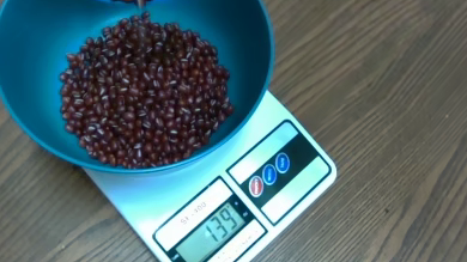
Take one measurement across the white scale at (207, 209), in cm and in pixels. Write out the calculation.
Physical size ≈ 15.0 cm
Opposite edges: (142, 238), (291, 116)
Size in the image = sqrt((291 - 142)^2 + (238 - 116)^2) = 193 px
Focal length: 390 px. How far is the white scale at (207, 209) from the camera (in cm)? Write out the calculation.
Distance = focal length * physical size / size in the image = 390 * 15.0 / 193 = 30.3 cm
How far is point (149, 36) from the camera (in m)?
0.296
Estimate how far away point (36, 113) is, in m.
0.251
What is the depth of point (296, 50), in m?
0.355
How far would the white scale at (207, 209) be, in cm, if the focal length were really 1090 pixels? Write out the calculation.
Distance = focal length * physical size / size in the image = 1090 * 15.0 / 193 = 84.7 cm
